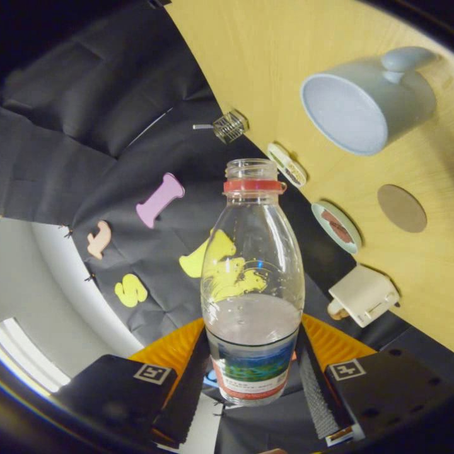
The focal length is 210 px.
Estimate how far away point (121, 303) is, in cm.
108.6
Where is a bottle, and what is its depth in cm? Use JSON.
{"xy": [253, 276], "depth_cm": 9.6}
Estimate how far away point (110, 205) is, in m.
1.012
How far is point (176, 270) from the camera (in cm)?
95.8
